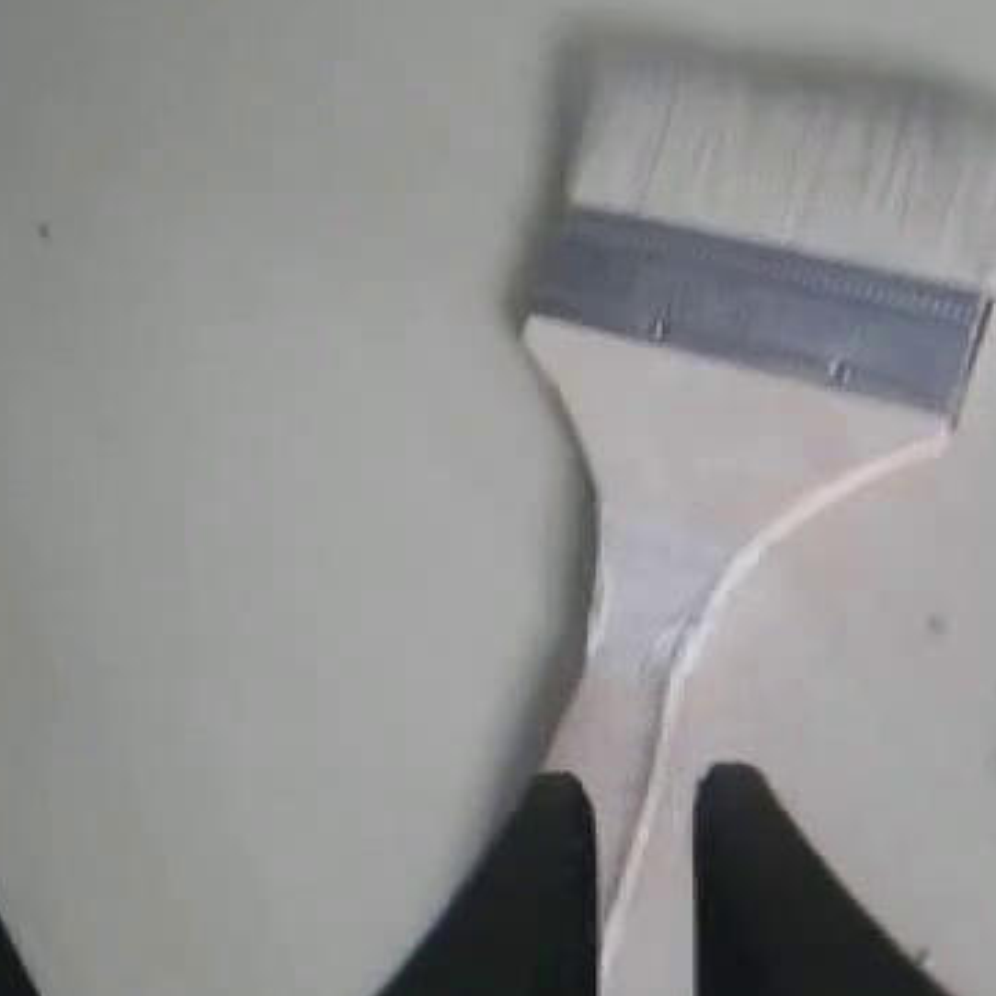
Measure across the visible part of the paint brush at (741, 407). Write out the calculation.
True size ≈ 18.6 cm
Endpoints: (603, 909), (834, 71)
Size in pixels = √((834 − 603)² + (909 − 71)²) = 869 px
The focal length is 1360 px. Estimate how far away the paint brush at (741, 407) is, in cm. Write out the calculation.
Depth = focal length × true size ÷ size in pixels = 1360 × 18.6 ÷ 869 = 29.1 cm
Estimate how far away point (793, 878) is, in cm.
9.6
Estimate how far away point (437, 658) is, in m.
0.294
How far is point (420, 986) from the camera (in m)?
0.084
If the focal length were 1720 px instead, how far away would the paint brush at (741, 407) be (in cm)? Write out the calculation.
Depth = focal length × true size ÷ size in pixels = 1720 × 18.6 ÷ 869 = 36.8 cm
